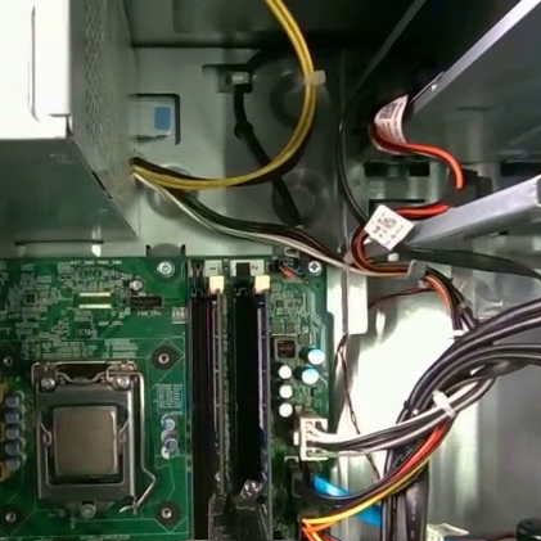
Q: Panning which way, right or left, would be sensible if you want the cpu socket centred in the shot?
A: Left.
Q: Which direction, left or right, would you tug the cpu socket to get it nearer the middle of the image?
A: Right.
